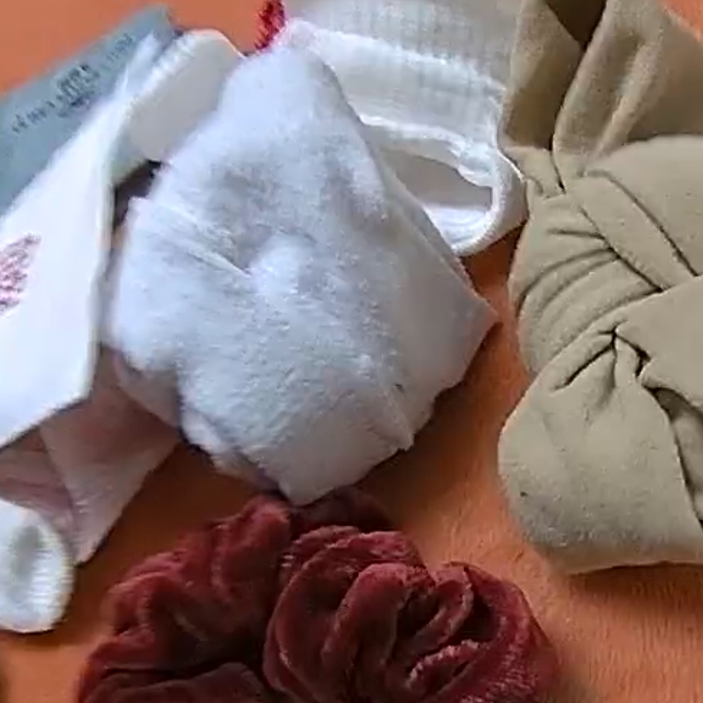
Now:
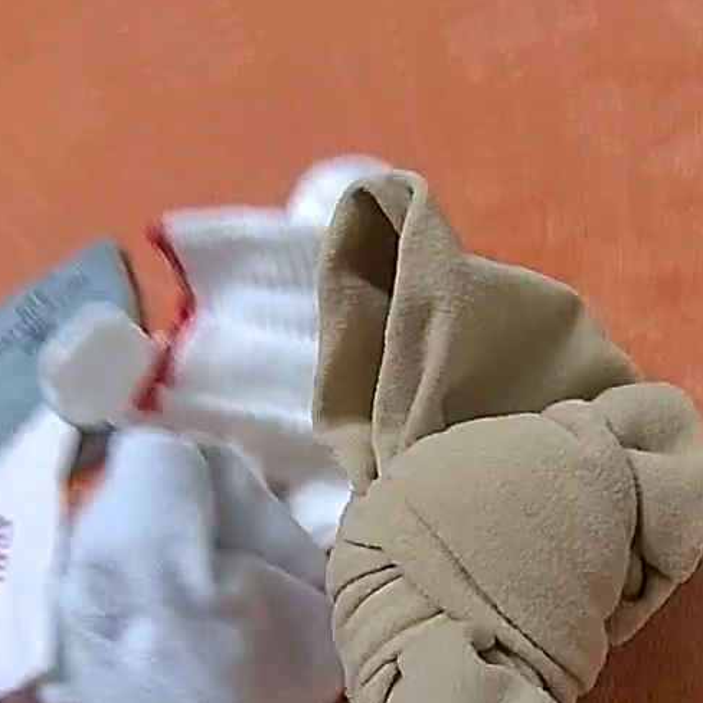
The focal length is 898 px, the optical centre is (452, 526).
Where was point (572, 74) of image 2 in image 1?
out of view
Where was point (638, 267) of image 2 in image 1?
out of view
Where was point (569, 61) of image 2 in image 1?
out of view
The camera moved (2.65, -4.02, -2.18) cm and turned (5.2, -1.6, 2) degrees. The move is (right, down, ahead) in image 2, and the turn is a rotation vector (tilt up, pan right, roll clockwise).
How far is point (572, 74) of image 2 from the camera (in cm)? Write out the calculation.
Match in image 1: out of view, so can't triangulate
Depth: about 25.4 cm
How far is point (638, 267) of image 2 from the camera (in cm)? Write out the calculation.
Match in image 1: out of view, so can't triangulate
Depth: about 20.6 cm
